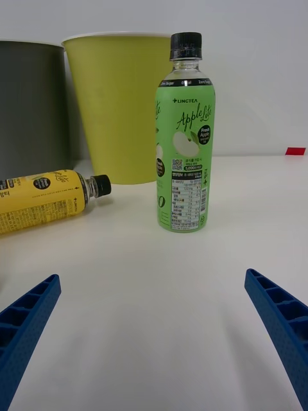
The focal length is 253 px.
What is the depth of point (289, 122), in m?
0.57
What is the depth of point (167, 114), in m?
0.25
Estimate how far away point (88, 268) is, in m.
0.25
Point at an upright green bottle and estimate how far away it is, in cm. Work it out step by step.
Location: (185, 139)
Opposite edges: (185, 33), (185, 231)
Size in the image = 231 - 33 = 198 px
True size: about 20.3 cm
Depth = focal length * true size / size in the image = 253 * 20.3 / 198 = 25.9 cm
